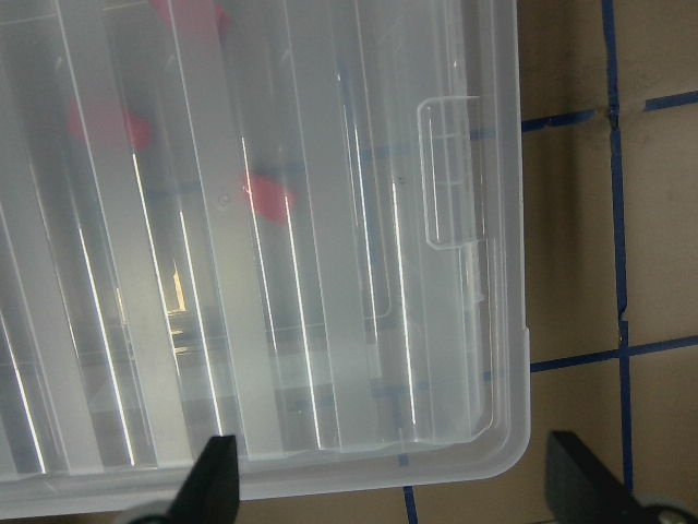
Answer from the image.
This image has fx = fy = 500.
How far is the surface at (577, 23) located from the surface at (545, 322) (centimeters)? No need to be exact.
28 cm.
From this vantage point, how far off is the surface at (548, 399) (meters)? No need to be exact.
0.52 m.
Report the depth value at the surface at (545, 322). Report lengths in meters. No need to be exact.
0.50 m.
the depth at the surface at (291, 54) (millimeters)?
366 mm.
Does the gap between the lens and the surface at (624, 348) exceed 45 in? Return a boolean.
False
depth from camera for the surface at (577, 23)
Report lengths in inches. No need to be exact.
17 in.
